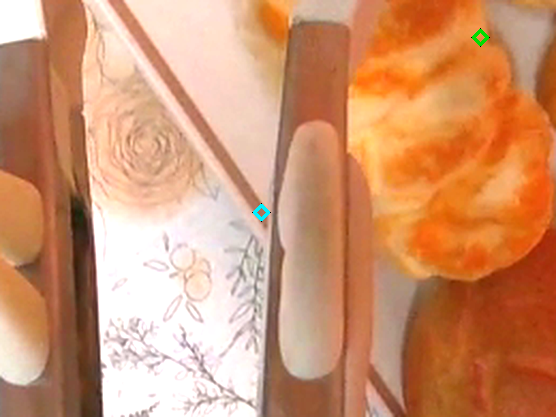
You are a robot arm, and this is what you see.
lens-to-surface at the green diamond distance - 24.4 cm
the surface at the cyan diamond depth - 26.2 cm
